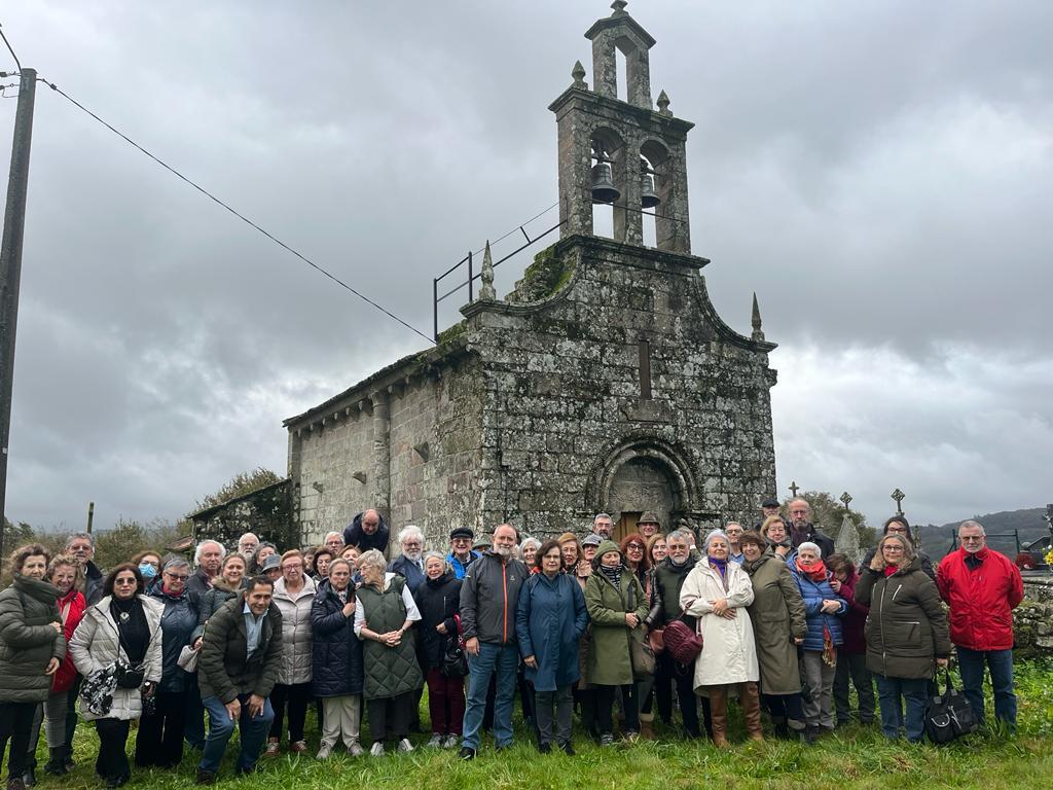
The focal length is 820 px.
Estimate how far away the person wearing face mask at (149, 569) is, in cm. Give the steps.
Endpoints: (136, 554), (150, 590)
True size: about 34.3 cm
Apparent size = sqrt((150 - 136)^2 + (590 - 554)^2) = 39 px
Distance from the camera = focal length * true size / apparent size = 820 * 34.3 / 39 = 721.2 cm
